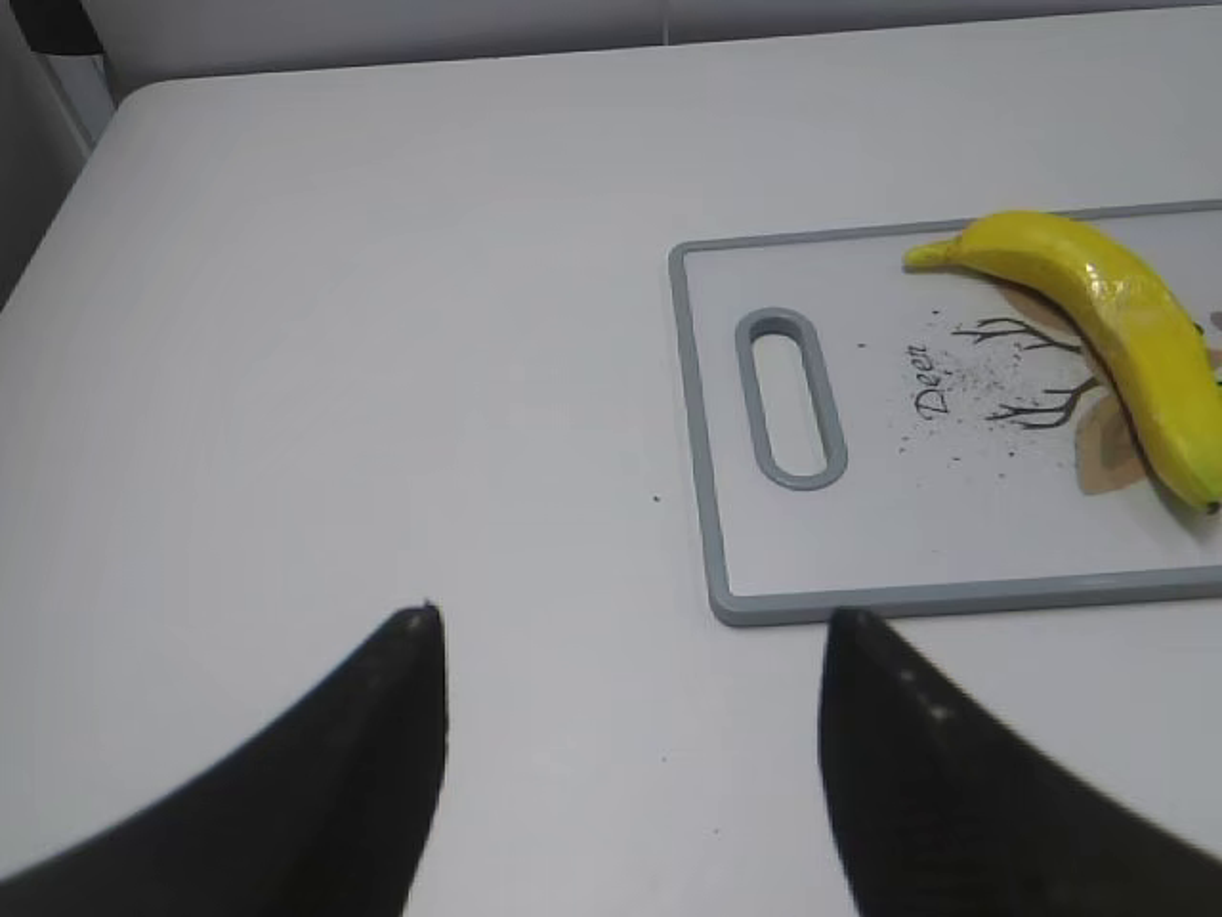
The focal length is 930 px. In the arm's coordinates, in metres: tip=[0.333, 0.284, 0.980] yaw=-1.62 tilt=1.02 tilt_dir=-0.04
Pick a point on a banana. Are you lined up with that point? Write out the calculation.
Banana: at (1121, 306)
Going straight down, the gripper lands: below the image
Gap right in the image ≈ 0.217 m
Gap up in the image ≈ 0.255 m
Image right, in the arm's axes = (cos(yaw), sin(yaw)) = (cos(-1.62), sin(-1.62)) = (-0.049, -0.999)
Image up, in the arm's axes = (-sin(yaw), cos(yaw)) = (0.999, -0.049)
Move = gap right × image right + gap up × image up = 0.217 × (-0.049, -0.999) + 0.255 × (0.999, -0.049) = (0.244, -0.229) m
New position = tip + move = (0.333, 0.284) + (0.244, -0.229) = (0.577, 0.055) m
Length of the move = √(0.244² + (-0.229)²) = 0.335 m
Lined up (within 0.02 m)? 0.335 ≥ 0.02, so no
